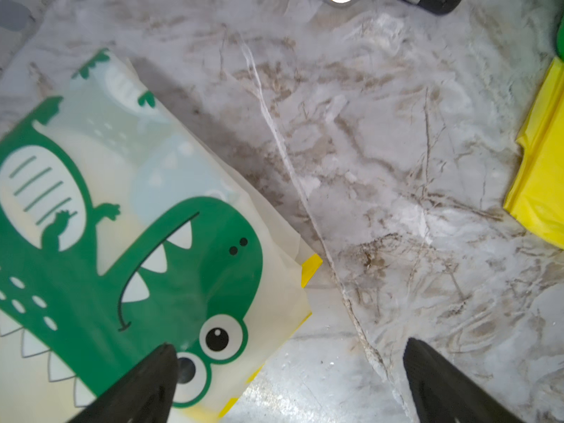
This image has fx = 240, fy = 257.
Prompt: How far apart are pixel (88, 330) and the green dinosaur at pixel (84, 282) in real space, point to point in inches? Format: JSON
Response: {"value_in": 1.0}

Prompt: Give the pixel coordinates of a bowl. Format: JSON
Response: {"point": null}

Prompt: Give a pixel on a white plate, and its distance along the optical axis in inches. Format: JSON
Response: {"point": null, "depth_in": null}

